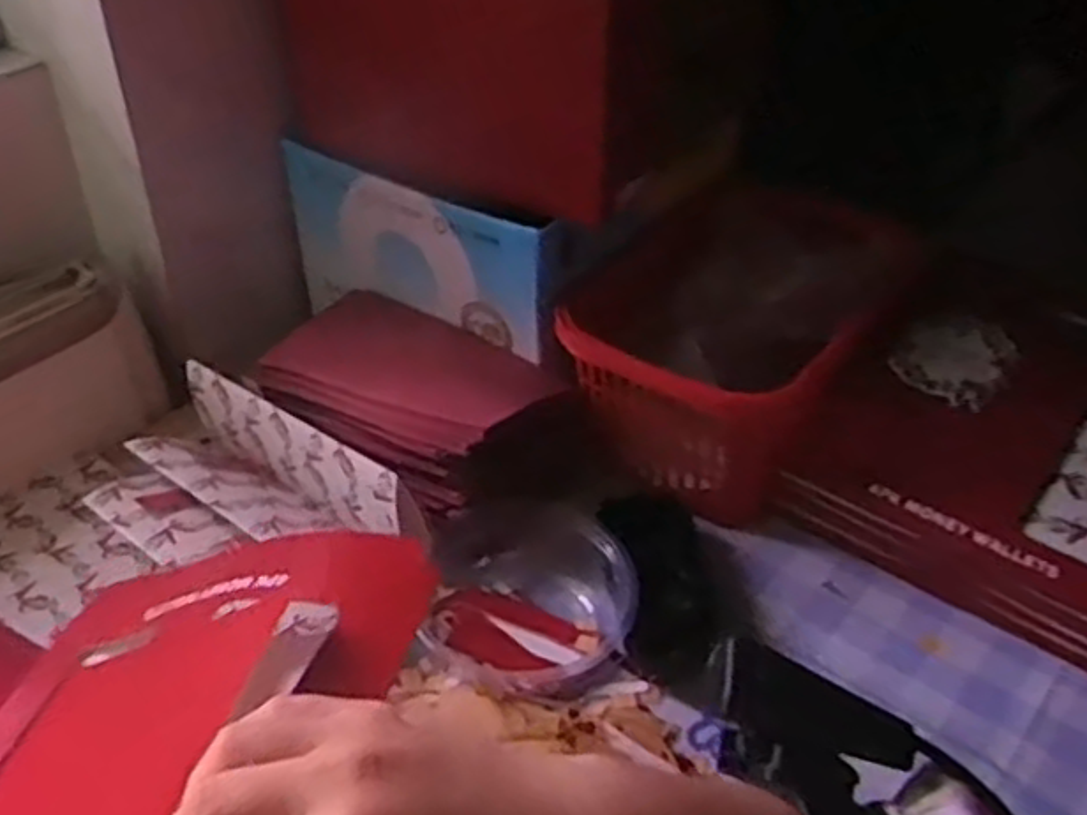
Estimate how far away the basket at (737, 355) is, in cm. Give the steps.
Endpoints: (833, 200), (648, 484)
Real size ~ 20.3 cm
Size in pixels = sqrt((833 - 648)**2 + (484 - 200)**2) = 339 px
Focal length ~ 1050 px
Depth = focal length * real size / size in pixels = 1050 * 20.3 / 339 = 62.9 cm
